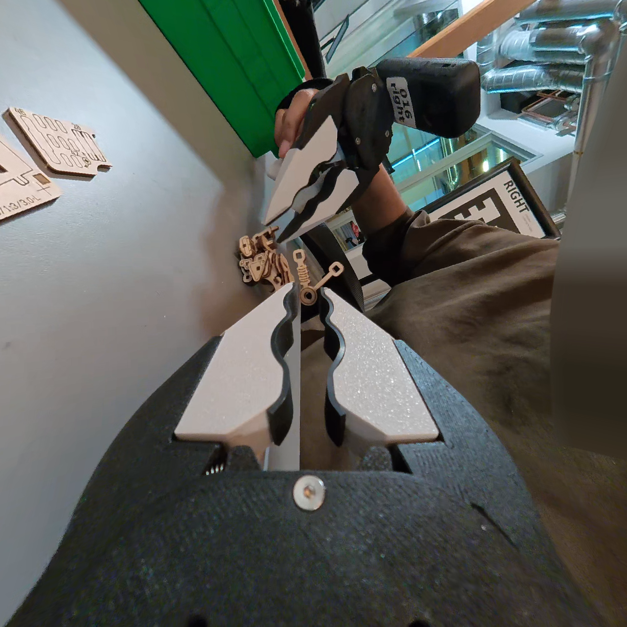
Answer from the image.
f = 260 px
1. Point (141,190) or the green panel at (231,68), which one's closer?
Point (141,190) sits closer.
2. Compute the norm of the vector from the green panel at (231,68) to the model at (261,264). I need it in m.
The distance is about 0.243 m.
3. Which of the model at (261,264) and point (71,201) is at the front, depth-wise?
I'd say point (71,201).
4. the depth at point (160,393)? I need it in m.
It's 0.074 m away.
5. I want to know how far point (71,201) is from point (396,133). I need it in m.
About 6.019 m apart.
6. Of point (508,10) and point (279,50), which is a longer way from the camera?
Point (508,10) is the more distant one.
7. How far off is point (209,191) from point (160,393)? I need it in m.
Estimated: 0.211 m.
